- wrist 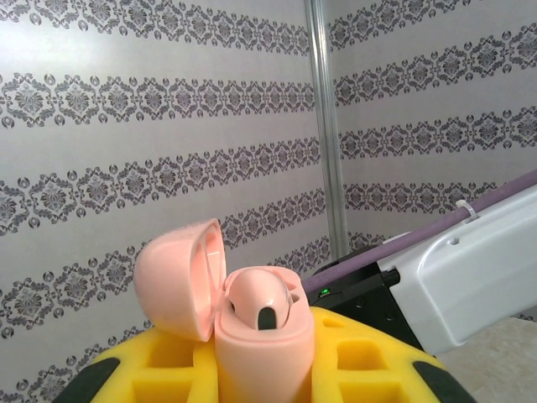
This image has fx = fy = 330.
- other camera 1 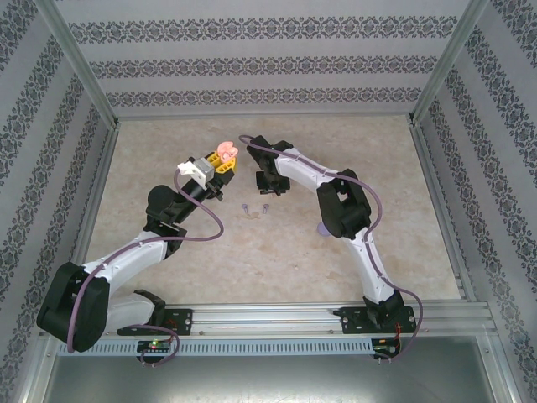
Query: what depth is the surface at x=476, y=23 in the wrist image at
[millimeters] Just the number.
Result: 596
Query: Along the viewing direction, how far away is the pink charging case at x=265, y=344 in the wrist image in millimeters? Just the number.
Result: 58
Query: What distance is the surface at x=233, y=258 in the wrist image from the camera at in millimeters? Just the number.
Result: 686
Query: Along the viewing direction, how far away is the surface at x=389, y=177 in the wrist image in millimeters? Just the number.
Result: 784
